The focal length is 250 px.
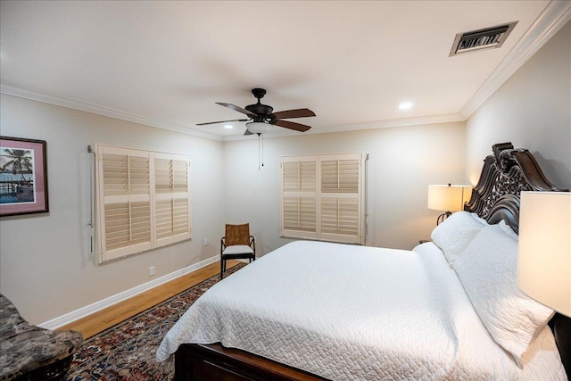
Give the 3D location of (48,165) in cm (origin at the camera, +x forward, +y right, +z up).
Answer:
(262, -251, 26)

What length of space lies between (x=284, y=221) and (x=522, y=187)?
3358mm

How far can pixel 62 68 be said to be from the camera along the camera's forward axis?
1.98 metres

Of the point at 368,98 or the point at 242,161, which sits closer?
the point at 368,98

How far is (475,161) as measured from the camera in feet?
9.53

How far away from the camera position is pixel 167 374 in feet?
6.53

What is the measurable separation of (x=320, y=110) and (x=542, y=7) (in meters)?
2.07

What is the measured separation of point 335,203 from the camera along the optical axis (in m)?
4.11

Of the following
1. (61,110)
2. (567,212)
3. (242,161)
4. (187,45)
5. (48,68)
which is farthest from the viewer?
(242,161)

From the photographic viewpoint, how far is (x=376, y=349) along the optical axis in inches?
50.8

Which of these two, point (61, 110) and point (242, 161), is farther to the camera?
point (242, 161)

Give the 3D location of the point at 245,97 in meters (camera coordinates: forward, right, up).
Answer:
(2.67, -0.43, 1.00)

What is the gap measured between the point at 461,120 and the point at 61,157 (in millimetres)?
4929

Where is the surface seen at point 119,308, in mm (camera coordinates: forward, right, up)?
(3078, -2067, -1463)

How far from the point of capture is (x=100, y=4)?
4.18 ft

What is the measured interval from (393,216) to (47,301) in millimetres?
4394

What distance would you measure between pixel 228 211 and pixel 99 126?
262cm

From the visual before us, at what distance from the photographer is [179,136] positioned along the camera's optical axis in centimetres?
410

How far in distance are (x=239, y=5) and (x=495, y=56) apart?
188cm

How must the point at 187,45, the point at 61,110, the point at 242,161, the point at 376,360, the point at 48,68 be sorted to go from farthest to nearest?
the point at 242,161
the point at 61,110
the point at 48,68
the point at 187,45
the point at 376,360

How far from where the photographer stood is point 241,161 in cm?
489

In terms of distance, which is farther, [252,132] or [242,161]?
[242,161]

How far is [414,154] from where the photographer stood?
364 centimetres
